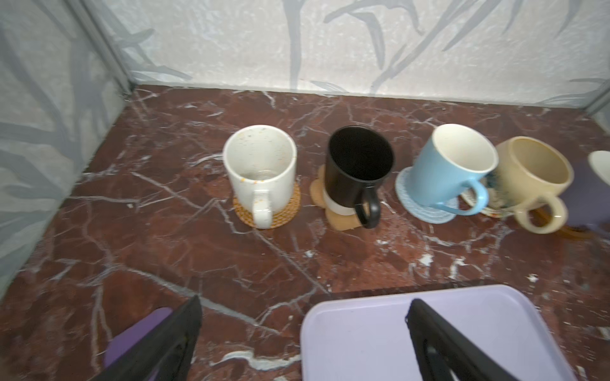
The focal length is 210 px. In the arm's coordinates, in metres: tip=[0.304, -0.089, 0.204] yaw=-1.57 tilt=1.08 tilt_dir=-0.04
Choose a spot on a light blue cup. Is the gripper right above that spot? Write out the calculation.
Light blue cup: pixel (458, 155)
Going straight down, the gripper lands at: (289, 337)
Gap right in the picture ≈ 0.253 m
Gap up in the picture ≈ 0.216 m
Picture right, in the arm's axes = (cos(yaw), sin(yaw)) = (cos(-1.57), sin(-1.57)) = (0.001, -1.000)
Picture up, in the arm's axes = (-sin(yaw), cos(yaw)) = (1.000, 0.001)
Move = gap right · picture right + gap up · picture up = 0.253 · (0.001, -1.000) + 0.216 · (1.000, 0.001) = (0.216, -0.253) m
Goal = tip + move = (0.304, -0.089) + (0.216, -0.253) = (0.520, -0.342) m
Distance to move = √(0.216² + (-0.253)²) = 0.333 m
Lined up (within 0.02 m)? 0.333 ≥ 0.02, so no
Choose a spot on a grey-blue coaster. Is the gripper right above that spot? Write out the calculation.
Grey-blue coaster: pixel (433, 216)
Going straight down, the gripper lands at: (289, 337)
Gap right in the picture ≈ 0.230 m
Gap up in the picture ≈ 0.154 m
Picture right, in the arm's axes = (cos(yaw), sin(yaw)) = (cos(-1.57), sin(-1.57)) = (0.001, -1.000)
Picture up, in the arm's axes = (-sin(yaw), cos(yaw)) = (1.000, 0.001)
Move = gap right · picture right + gap up · picture up = 0.230 · (0.001, -1.000) + 0.154 · (1.000, 0.001) = (0.154, -0.230) m
Goal = tip + move = (0.304, -0.089) + (0.154, -0.230) = (0.458, -0.319) m
Distance to move = √(0.154² + (-0.230)²) = 0.277 m
Lined up (within 0.02 m)? 0.277 ≥ 0.02, so no
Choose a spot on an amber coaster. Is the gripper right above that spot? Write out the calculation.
Amber coaster: pixel (282, 217)
Going straight down, the gripper lands at: (289, 337)
Gap right in the picture ≈ -0.014 m
Gap up in the picture ≈ 0.146 m
Picture right, in the arm's axes = (cos(yaw), sin(yaw)) = (cos(-1.57), sin(-1.57)) = (0.001, -1.000)
Picture up, in the arm's axes = (-sin(yaw), cos(yaw)) = (1.000, 0.001)
Move = gap right · picture right + gap up · picture up = -0.014 · (0.001, -1.000) + 0.146 · (1.000, 0.001) = (0.146, 0.014) m
Goal = tip + move = (0.304, -0.089) + (0.146, 0.014) = (0.450, -0.075) m
Distance to move = √(0.146² + 0.014²) = 0.147 m
Lined up (within 0.02 m)? 0.147 ≥ 0.02, so no
